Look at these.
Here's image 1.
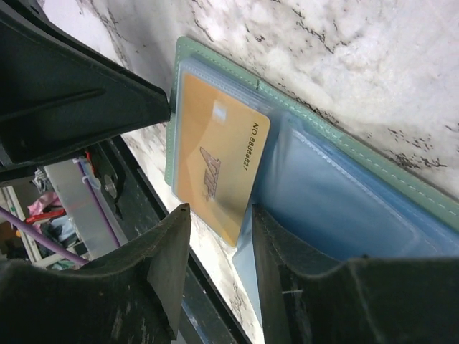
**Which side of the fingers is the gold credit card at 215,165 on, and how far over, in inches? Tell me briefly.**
Around 0.1 inches to the left.

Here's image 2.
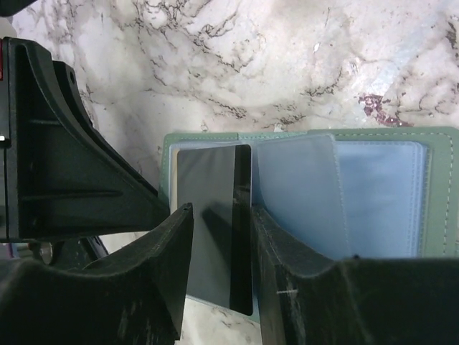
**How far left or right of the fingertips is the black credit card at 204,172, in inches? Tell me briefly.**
0.4 inches to the left or so.

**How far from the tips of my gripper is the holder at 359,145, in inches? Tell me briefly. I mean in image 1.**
My estimate: 3.0 inches.

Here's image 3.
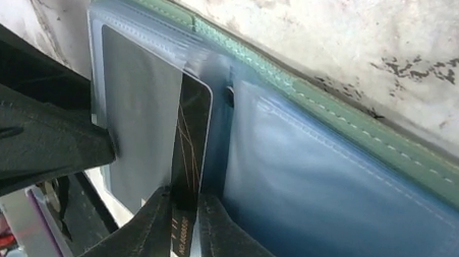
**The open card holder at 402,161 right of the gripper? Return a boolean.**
True

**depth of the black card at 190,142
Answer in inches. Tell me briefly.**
About 5.0 inches.

